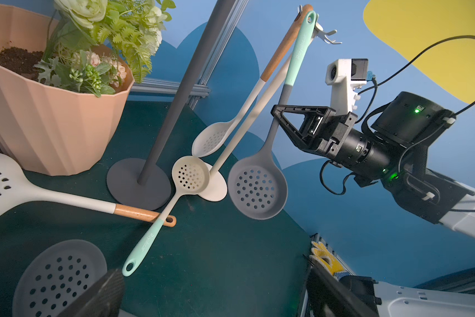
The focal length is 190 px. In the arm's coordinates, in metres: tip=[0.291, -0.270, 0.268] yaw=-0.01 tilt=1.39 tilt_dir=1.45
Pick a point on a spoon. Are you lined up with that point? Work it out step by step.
Spoon: pixel (275, 60)
Where the gripper would land if lowered vertically: below the picture
Offset right in the picture ~ 0.078 m
Offset up in the picture ~ 0.323 m
Picture right, in the arm's axes = (cos(yaw), sin(yaw)) = (cos(-0.01), sin(-0.01)) = (1.000, -0.010)
Picture up, in the arm's axes = (-sin(yaw), cos(yaw)) = (0.010, 1.000)
Move = offset right * picture right + offset up * picture up = 0.078 * (1.000, -0.010) + 0.323 * (0.010, 1.000) = (0.081, 0.322) m
Goal = tip + move = (0.291, -0.270) + (0.081, 0.322) = (0.372, 0.052) m
Length of the move = sqrt(0.081**2 + 0.322**2) = 0.332 m
Lined up (within 0.02 m)? 0.332 >= 0.02, so no
